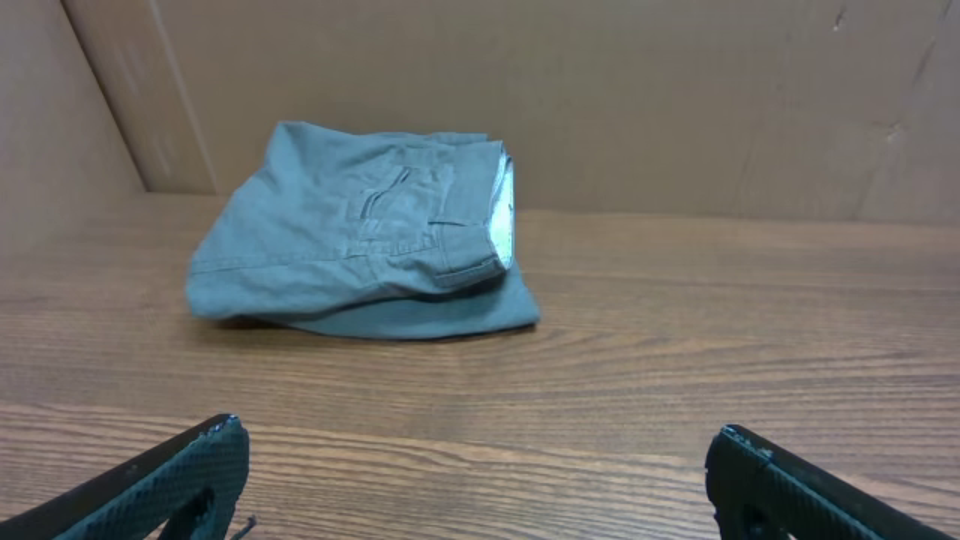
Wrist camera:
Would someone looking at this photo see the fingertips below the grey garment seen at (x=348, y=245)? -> yep
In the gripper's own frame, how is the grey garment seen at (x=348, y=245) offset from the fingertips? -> left by 10.3 cm, down by 7.5 cm and forward by 27.5 cm
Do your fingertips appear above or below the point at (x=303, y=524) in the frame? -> above
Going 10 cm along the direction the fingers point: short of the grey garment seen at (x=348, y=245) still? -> yep
